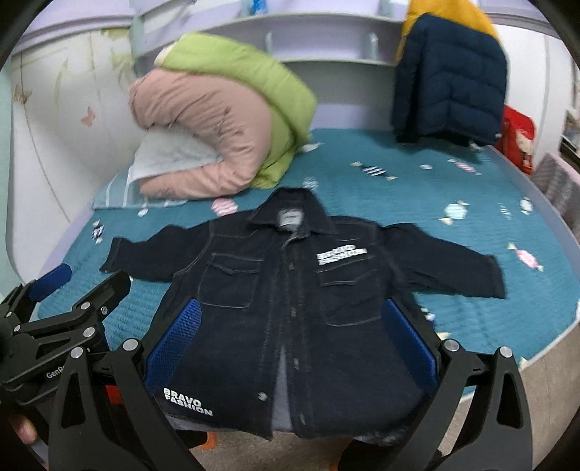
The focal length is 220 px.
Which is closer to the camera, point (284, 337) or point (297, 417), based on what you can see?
point (297, 417)

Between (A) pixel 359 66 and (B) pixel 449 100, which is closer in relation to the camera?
(B) pixel 449 100

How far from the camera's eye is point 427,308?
1.317 ft

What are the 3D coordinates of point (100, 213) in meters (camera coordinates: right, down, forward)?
(-0.827, -0.102, 0.714)

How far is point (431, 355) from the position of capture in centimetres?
7.1

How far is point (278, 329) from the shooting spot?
0.386 meters

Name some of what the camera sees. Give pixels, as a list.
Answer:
- red bag (518, 141)

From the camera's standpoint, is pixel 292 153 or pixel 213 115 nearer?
pixel 213 115

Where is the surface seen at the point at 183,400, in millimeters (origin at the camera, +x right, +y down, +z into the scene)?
(-182, 279, 274)

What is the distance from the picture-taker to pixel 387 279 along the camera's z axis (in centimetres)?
42.5

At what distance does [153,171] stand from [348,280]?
67.2 cm

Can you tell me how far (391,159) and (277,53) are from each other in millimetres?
736

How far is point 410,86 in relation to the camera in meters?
0.632

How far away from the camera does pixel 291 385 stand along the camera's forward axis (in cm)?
31.4

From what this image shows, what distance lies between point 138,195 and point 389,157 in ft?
3.373

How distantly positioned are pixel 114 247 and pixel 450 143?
1.674m

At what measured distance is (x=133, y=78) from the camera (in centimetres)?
75.8

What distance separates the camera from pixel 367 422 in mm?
263
